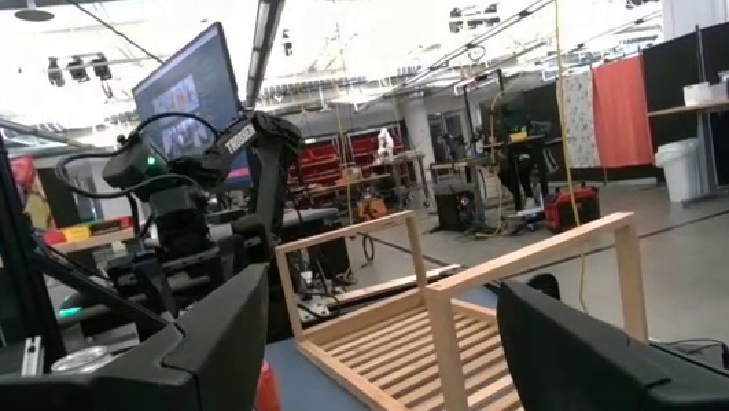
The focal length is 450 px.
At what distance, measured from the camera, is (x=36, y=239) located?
677 mm

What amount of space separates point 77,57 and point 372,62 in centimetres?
321.0

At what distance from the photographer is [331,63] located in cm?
527.9

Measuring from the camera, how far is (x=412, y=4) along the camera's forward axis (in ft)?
17.63

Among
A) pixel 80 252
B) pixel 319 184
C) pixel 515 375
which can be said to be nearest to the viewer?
pixel 515 375

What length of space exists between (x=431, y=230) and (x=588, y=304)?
2.88 metres

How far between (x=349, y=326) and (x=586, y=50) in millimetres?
5892

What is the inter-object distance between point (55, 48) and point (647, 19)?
6.50 m

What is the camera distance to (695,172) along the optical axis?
16.299 feet

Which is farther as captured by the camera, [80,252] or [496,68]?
[496,68]

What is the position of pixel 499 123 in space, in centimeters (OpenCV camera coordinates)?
(150.7, -91.7, 508.3)

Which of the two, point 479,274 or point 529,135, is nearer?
point 479,274

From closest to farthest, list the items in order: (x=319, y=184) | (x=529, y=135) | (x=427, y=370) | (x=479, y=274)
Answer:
(x=479, y=274) < (x=427, y=370) < (x=529, y=135) < (x=319, y=184)

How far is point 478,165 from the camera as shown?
5.25 m

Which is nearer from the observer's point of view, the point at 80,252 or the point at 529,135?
the point at 80,252

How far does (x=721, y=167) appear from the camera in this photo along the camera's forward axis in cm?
495.7

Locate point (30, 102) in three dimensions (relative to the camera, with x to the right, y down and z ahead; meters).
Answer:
(-3.478, -1.071, 4.564)

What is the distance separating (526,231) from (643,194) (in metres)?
2.08

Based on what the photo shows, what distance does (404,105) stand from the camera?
5.57 meters

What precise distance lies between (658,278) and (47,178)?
4420 millimetres

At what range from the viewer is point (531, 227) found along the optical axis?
15.997 feet

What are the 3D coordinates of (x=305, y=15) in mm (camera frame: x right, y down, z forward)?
(-676, -2152, 5152)

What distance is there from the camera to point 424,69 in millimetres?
5510
